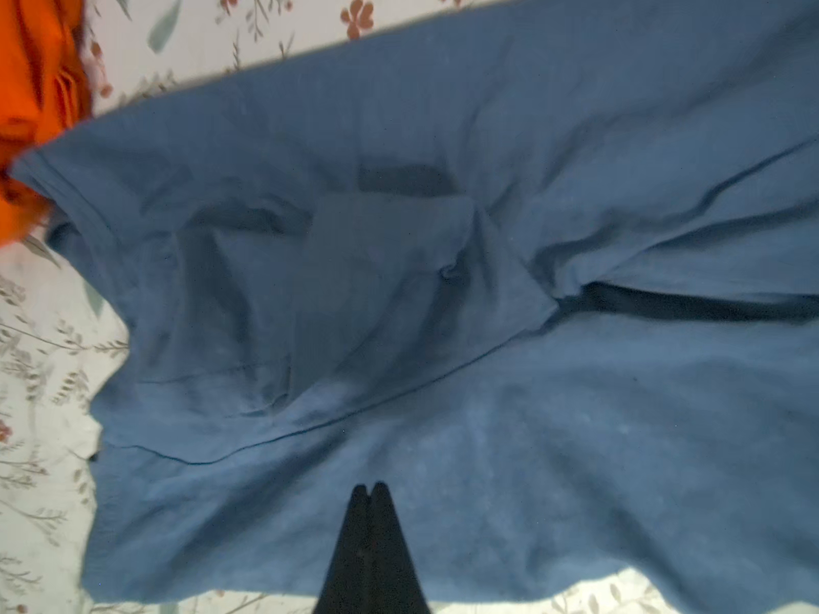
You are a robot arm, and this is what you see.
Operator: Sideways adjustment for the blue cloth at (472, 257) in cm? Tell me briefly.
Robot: Maybe 4.2 cm to the right.
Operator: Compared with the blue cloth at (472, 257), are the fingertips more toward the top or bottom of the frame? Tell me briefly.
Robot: The fingertips are nearer the bottom of the frame than the blue cloth at (472, 257).
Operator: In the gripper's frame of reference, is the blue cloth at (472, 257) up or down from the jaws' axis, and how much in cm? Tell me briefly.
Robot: Moving 4.3 cm up aligns it.
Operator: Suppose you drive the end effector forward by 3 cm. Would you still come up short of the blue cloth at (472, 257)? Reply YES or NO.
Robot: YES
